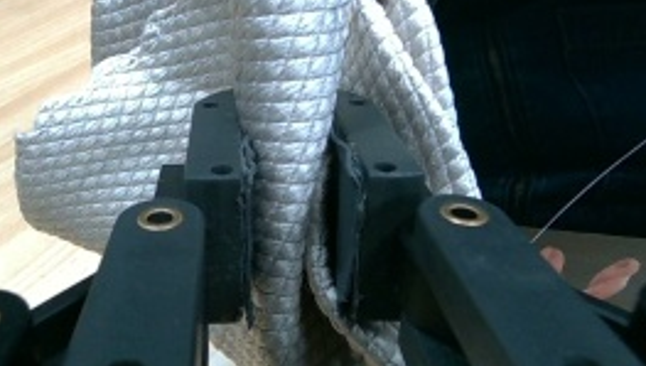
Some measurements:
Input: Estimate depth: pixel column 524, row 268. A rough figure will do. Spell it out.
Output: Seven centimetres
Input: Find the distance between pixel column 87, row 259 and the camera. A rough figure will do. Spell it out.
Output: Twenty-five centimetres
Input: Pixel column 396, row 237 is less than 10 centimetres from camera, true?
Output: Yes
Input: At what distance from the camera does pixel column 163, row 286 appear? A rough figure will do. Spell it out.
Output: Six centimetres
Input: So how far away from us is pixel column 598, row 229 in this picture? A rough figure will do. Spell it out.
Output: Twenty-eight centimetres
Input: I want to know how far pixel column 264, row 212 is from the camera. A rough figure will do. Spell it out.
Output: Nine centimetres
